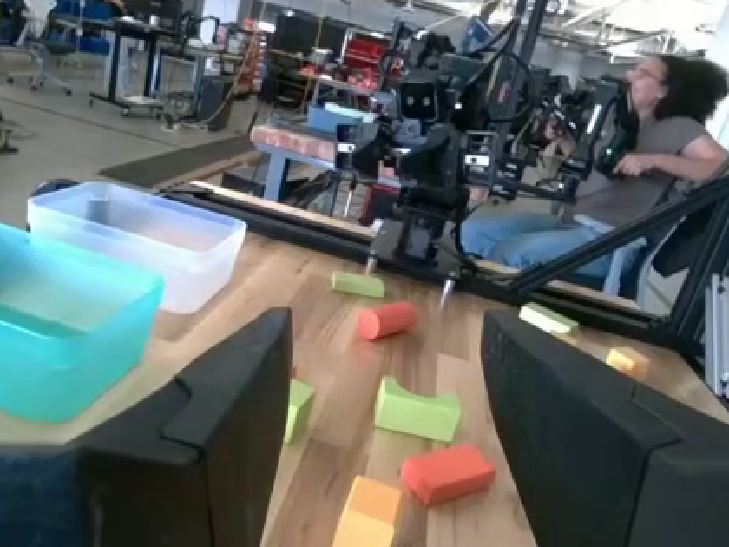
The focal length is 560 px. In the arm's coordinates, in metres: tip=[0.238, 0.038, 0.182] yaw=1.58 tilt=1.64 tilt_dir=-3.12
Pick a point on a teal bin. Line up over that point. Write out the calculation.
Teal bin: pixel (39, 311)
Spot straight below the gripper: below the picture
Offset right in the picture ≈ -0.230 m
Offset up in the picture ≈ 0.327 m
Picture right, in the arm's axes = (cos(yaw), sin(yaw)) = (cos(1.58), sin(1.58)) = (-0.009, 1.000)
Picture up, in the arm's axes = (-sin(yaw), cos(yaw)) = (-1.000, -0.009)
Move = offset right * picture right + offset up * picture up = -0.230 * (-0.009, 1.000) + 0.327 * (-1.000, -0.009) = (-0.325, -0.233) m
Goal = tip + move = (0.238, 0.038) + (-0.325, -0.233) = (-0.087, -0.195) m
Length of the move = sqrt((-0.325)^2 + (-0.233)^2) = 0.400 m
Lined up to begin with (within 0.02 m)? 0.400 >= 0.02, so no
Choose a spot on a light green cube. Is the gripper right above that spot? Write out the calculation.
Light green cube: pixel (417, 415)
Spot straight below the gripper: below the picture
Offset right in the picture ≈ 0.083 m
Offset up in the picture ≈ 0.271 m
Picture right, in the arm's axes = (cos(yaw), sin(yaw)) = (cos(1.58), sin(1.58)) = (-0.009, 1.000)
Picture up, in the arm's axes = (-sin(yaw), cos(yaw)) = (-1.000, -0.009)
Move = offset right * picture right + offset up * picture up = 0.083 * (-0.009, 1.000) + 0.271 * (-1.000, -0.009) = (-0.272, 0.081) m
Goal = tip + move = (0.238, 0.038) + (-0.272, 0.081) = (-0.034, 0.119) m
Length of the move = sqrt((-0.272)^2 + 0.081^2) = 0.284 m
Lined up (within 0.02 m)? 0.284 >= 0.02, so no
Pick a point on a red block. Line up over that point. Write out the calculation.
Red block: pixel (443, 474)
Spot straight below the gripper: below the picture
Offset right in the picture ≈ 0.096 m
Offset up in the picture ≈ 0.213 m
Picture right, in the arm's axes = (cos(yaw), sin(yaw)) = (cos(1.58), sin(1.58)) = (-0.009, 1.000)
Picture up, in the arm's axes = (-sin(yaw), cos(yaw)) = (-1.000, -0.009)
Move = offset right * picture right + offset up * picture up = 0.096 * (-0.009, 1.000) + 0.213 * (-1.000, -0.009) = (-0.214, 0.094) m
Goal = tip + move = (0.238, 0.038) + (-0.214, 0.094) = (0.024, 0.132) m
Length of the move = sqrt((-0.214)^2 + 0.094^2) = 0.234 m
Lined up to begin with (within 0.02 m)? 0.234 >= 0.02, so no
